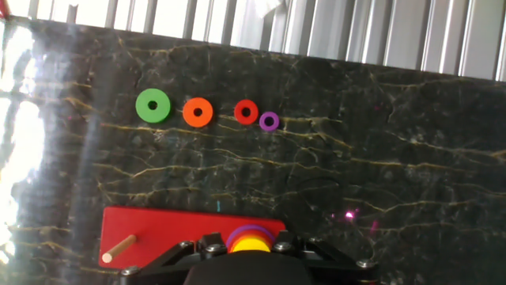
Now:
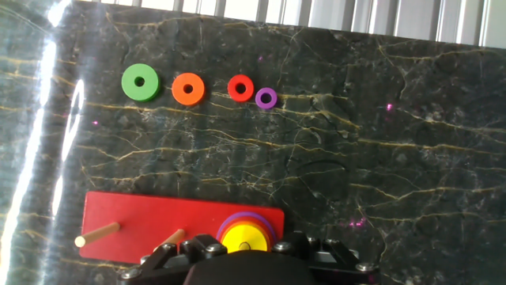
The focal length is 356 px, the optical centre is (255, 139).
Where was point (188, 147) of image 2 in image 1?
[197, 165]
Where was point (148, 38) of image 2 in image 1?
[159, 63]
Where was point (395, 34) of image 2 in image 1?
[385, 64]
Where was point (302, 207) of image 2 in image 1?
[300, 219]
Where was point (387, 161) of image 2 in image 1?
[375, 178]
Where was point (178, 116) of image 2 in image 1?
[188, 137]
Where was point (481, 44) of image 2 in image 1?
[460, 74]
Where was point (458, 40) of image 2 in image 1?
[440, 70]
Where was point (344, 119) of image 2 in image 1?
[338, 140]
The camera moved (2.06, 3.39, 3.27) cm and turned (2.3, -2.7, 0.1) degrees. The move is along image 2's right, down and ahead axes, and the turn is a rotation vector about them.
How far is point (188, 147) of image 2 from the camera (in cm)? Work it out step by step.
Same point in image 1: (197, 165)
Lens distortion: small
Without the rotation = (197, 165) rotated by (-2.3, 2.7, -0.1) degrees = (214, 179)
Shift in y = 179 - 147 = 32 px
Pixels from centre = 179 - 139 = 40 px
Depth = (focal length × move down - pixels from centre × move ahead) / shift = (356 × 3.39 - 40 × 3.27) / 32 = (1206.84 - 130.8) / 32 = 1076.04 / 32 = 33.6 cm
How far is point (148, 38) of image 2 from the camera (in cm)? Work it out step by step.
Same point in image 1: (159, 63)
Lens distortion: small
Without the rotation = (159, 63) rotated by (-2.3, 2.7, -0.1) degrees = (177, 79)
Shift in y = 79 - 38 = 41 px
Pixels from centre = 79 - 139 = -60 px
Depth = (focal length × move down - pixels from centre × move ahead) / shift = (356 × 3.39 - (-60) × 3.27) / 41 = (1206.84 - (-196.2)) / 41 = 1403.04 / 41 = 34.2 cm
